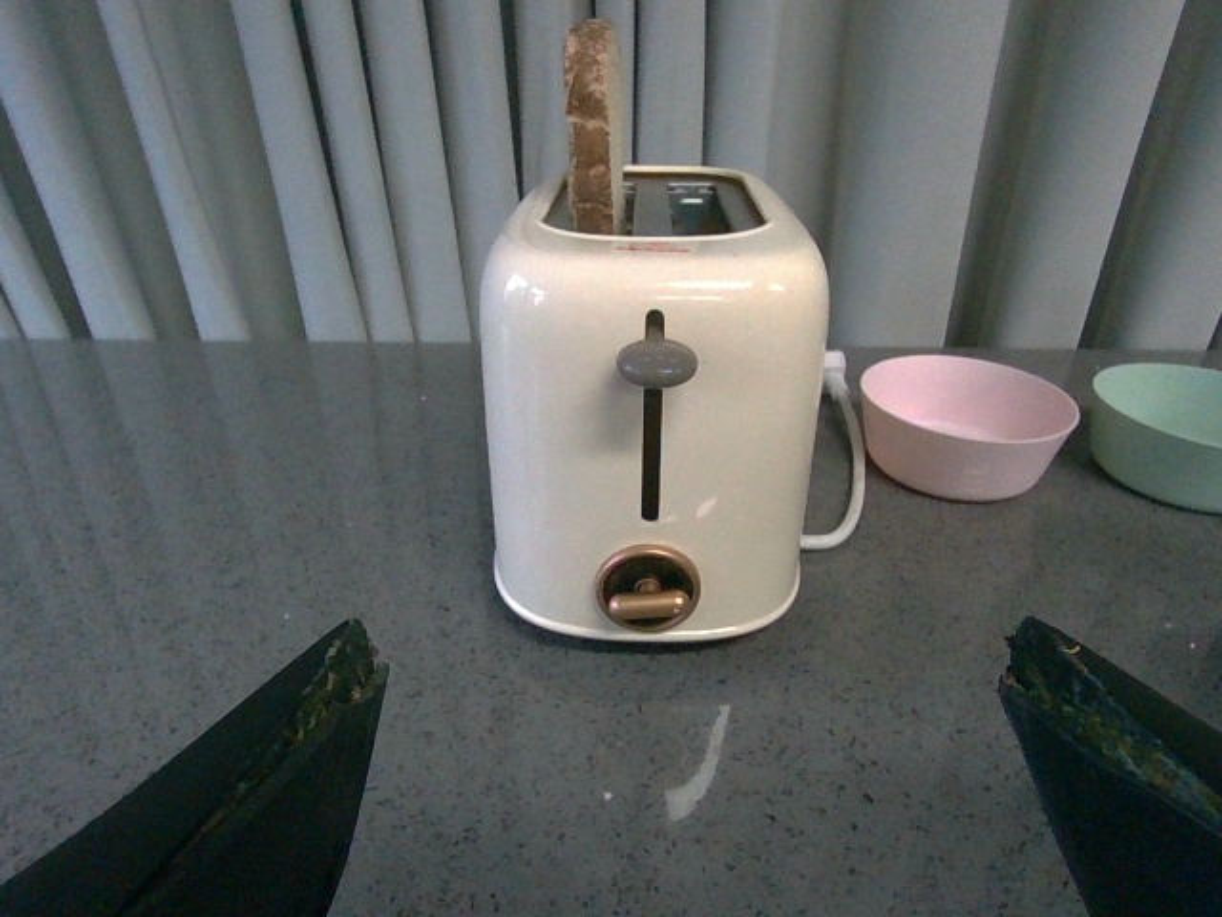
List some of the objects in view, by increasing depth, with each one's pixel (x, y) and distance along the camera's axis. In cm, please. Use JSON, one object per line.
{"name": "white toaster", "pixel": [653, 390], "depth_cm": 24.3}
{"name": "bread slice", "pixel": [592, 77], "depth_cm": 28.7}
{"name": "green bowl", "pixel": [1156, 426], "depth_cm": 39.4}
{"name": "pink bowl", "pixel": [948, 426], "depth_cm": 48.2}

